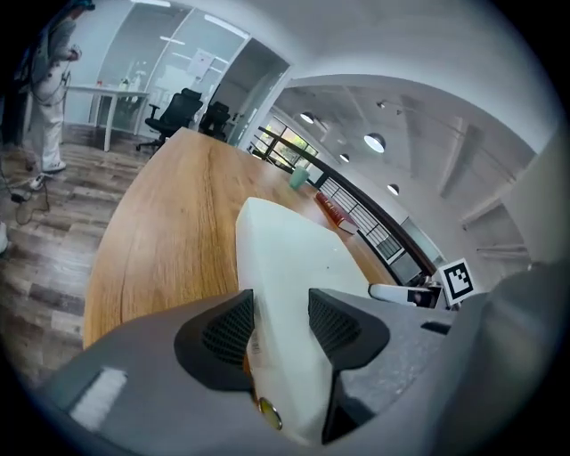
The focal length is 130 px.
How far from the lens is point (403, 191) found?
4692 millimetres

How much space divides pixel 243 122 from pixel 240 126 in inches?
5.13

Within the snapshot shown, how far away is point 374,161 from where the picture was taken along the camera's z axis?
5.317 meters

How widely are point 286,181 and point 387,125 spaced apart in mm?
4749

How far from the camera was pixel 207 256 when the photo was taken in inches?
5.97

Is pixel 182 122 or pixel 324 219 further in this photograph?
pixel 182 122

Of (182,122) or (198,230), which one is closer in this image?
(198,230)

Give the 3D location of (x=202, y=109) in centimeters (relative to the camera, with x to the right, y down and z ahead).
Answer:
(-138.1, -196.5, 165.3)

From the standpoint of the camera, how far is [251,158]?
61.3 centimetres

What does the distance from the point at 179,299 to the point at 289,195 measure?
1.578ft

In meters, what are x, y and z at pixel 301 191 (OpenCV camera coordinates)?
(0.095, -0.180, 0.695)

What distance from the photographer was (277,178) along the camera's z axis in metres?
0.598

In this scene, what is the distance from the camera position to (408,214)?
15.820 ft

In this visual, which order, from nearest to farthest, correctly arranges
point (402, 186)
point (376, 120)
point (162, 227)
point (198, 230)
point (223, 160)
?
point (162, 227)
point (198, 230)
point (223, 160)
point (376, 120)
point (402, 186)

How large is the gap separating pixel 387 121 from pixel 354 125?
1631 mm

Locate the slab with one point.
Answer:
(293,259)

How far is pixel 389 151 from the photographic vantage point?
13.182 ft

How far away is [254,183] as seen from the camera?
408 mm
